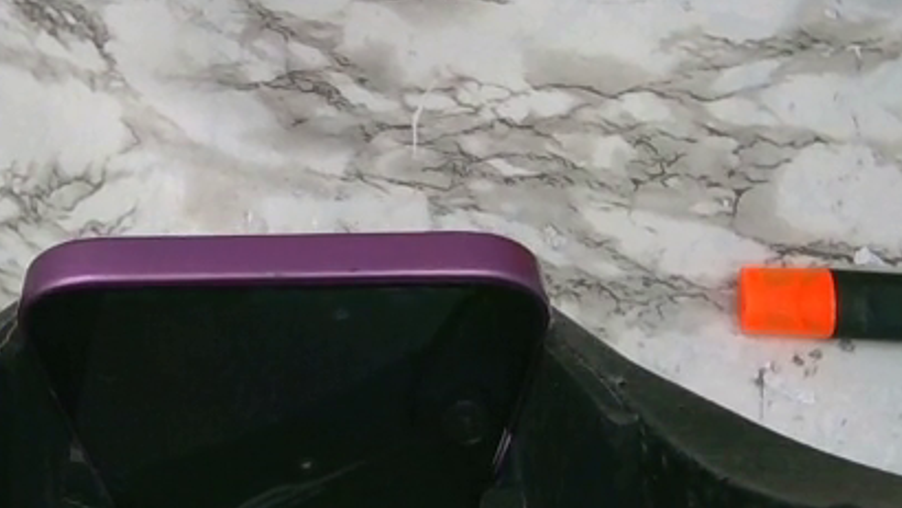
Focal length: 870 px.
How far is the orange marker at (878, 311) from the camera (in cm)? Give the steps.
True span ≈ 2.5 cm
Edges: (878, 339), (880, 273)
Span in the image = √((880 − 878)² + (339 − 273)²) = 66 px
Depth = focal length × true span ÷ span in the image = 870 × 2.5 ÷ 66 = 33.0 cm
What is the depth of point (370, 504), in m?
0.15
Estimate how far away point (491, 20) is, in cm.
41.0
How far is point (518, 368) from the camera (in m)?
0.12
